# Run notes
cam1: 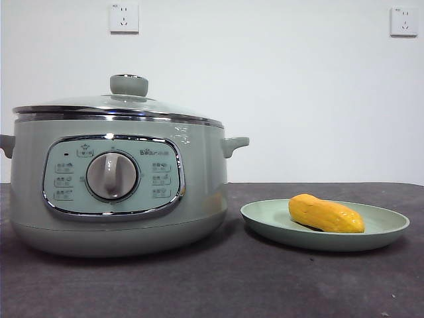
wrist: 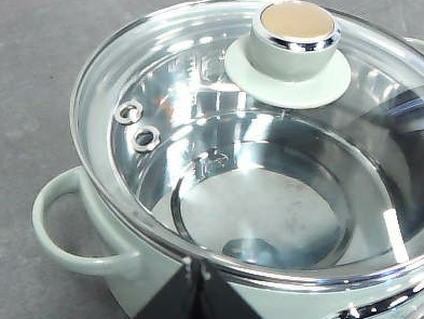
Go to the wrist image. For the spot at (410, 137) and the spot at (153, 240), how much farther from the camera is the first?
85 millimeters
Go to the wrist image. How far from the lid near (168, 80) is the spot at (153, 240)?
142 millimeters
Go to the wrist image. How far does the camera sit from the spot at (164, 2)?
638 millimeters
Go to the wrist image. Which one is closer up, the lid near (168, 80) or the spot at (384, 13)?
The lid near (168, 80)
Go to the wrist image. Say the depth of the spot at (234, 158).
373 millimeters
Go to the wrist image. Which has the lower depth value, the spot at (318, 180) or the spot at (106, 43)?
The spot at (106, 43)
